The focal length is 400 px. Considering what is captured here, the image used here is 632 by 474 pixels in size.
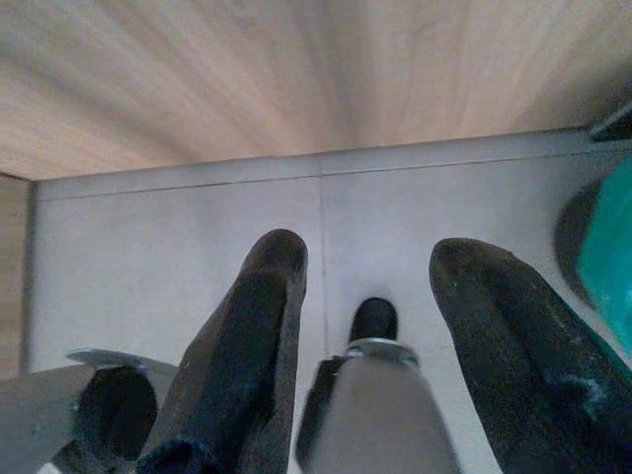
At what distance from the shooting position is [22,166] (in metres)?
0.619

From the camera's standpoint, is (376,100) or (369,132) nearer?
(376,100)

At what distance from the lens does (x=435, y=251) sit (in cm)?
10.1

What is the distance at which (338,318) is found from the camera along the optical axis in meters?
0.612

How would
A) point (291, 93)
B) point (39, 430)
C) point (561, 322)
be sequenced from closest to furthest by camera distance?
point (561, 322) → point (39, 430) → point (291, 93)

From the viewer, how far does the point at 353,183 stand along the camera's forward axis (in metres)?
0.628

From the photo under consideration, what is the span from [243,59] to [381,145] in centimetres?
30.3

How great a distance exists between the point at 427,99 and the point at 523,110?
13.7cm

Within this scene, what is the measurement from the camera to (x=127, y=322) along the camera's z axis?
675mm

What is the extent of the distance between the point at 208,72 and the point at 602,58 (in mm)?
354

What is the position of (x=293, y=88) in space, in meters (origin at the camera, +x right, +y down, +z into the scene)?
(-0.022, -0.140, 0.391)

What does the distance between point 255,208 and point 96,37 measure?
1.239 feet

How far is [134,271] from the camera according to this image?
2.240 feet

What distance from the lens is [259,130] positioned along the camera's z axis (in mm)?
510

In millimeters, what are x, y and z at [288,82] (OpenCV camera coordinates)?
(-26, -141, 378)

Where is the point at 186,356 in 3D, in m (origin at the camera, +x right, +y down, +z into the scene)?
(-0.020, 0.020, 0.062)

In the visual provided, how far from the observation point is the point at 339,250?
2.045ft

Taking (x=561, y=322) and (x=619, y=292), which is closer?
(x=561, y=322)

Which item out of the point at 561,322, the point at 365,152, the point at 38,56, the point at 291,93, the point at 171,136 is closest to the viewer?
the point at 561,322

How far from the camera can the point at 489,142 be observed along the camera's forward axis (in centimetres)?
58.9

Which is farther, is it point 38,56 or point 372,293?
point 372,293

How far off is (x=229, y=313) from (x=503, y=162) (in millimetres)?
606

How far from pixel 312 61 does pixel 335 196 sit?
1.003ft
